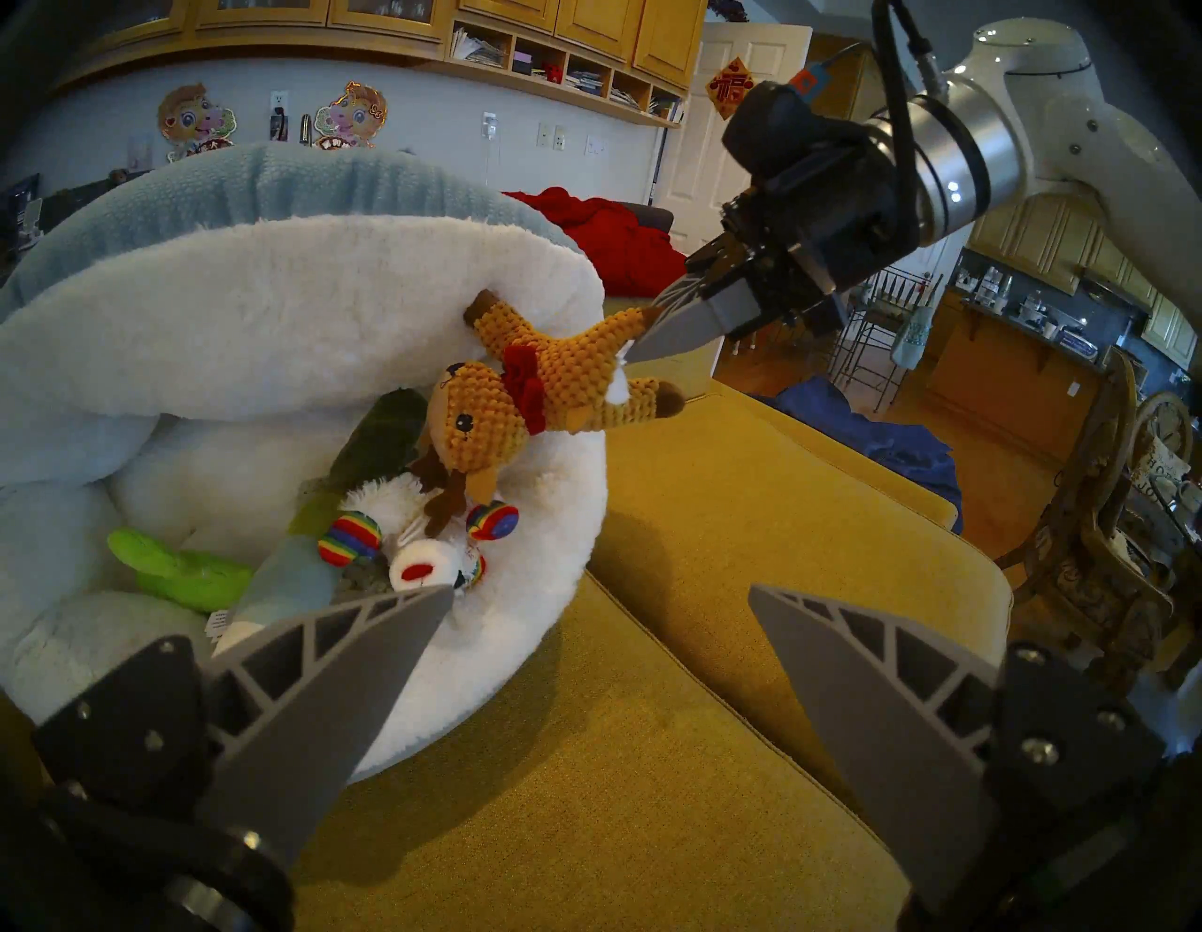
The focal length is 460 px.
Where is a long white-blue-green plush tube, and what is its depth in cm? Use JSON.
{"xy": [286, 578], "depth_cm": 23.2}
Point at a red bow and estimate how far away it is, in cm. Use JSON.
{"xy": [520, 398], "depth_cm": 26.0}
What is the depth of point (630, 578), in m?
0.52
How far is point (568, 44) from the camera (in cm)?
155.2
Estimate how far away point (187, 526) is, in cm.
31.6
